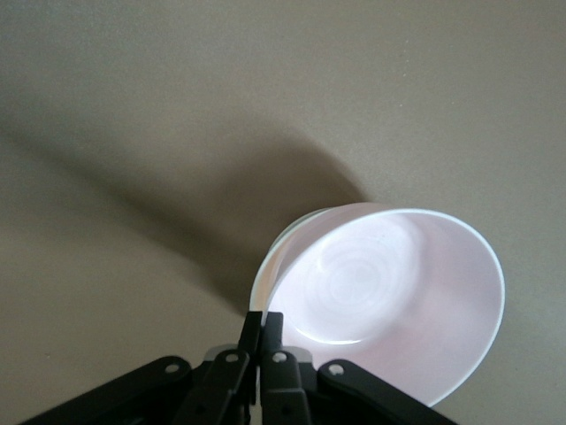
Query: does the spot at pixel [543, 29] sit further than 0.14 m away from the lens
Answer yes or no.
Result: Yes
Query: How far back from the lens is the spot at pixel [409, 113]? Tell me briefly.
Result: Roughly 0.209 m.
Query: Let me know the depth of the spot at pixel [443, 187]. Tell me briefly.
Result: 0.227 m, roughly.
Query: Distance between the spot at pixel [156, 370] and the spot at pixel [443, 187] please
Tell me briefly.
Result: My estimate is 0.200 m.
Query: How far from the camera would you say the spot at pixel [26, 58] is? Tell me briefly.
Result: 0.171 m from the camera.
